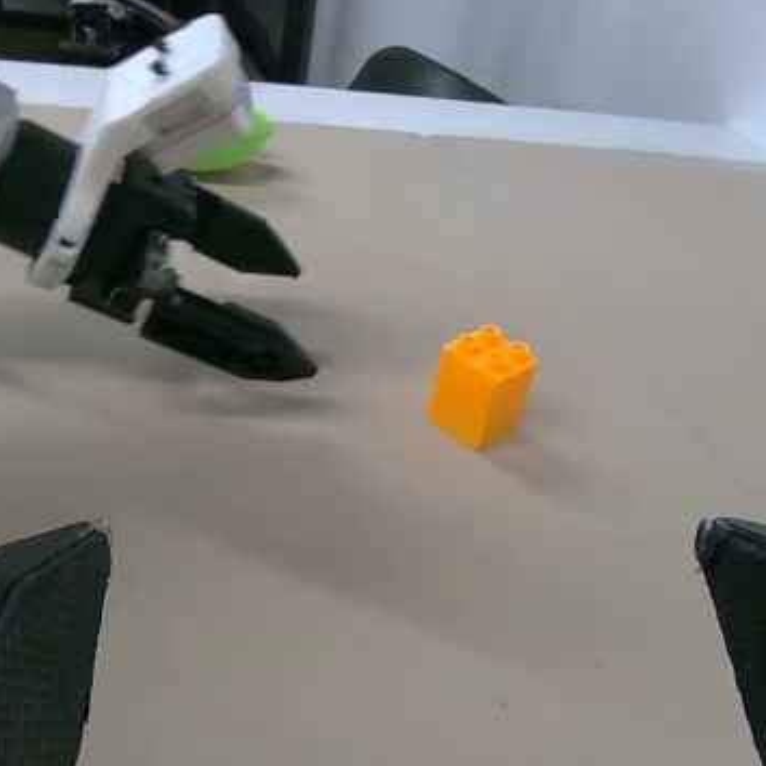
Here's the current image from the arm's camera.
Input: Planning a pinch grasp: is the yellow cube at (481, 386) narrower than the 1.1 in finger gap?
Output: Nope
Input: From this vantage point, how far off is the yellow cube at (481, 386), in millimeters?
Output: 347 mm
